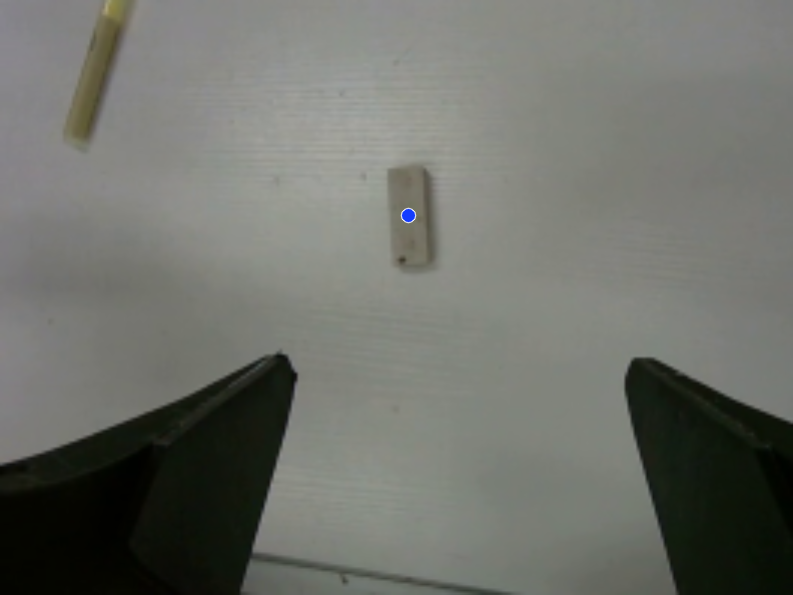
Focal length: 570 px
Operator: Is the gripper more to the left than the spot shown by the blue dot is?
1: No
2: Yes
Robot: 1: No
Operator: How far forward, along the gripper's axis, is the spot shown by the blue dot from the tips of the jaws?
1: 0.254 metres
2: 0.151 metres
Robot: 2: 0.151 metres
